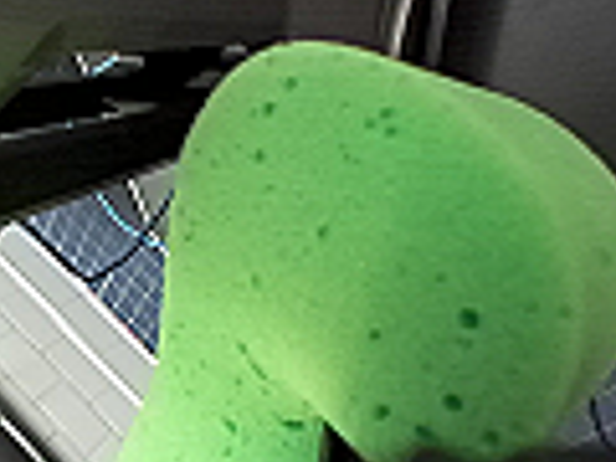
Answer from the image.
Say the depth of the surface at (59, 310). [inches] Digits only.
41.3
Say the depth of the surface at (53, 413). [inches] Digits only.
36.0
Say the depth of the surface at (84, 331). [inches] Digits only.
41.4
Say the depth of the surface at (136, 295). [inches] Digits only.
41.0
Say the depth of the surface at (12, 361). [inches] Digits only.
36.6
Say the depth of the surface at (136, 367). [inches] Digits only.
41.9
Camera-to-surface at (105, 310) range (inches)? Digits only.
43.7
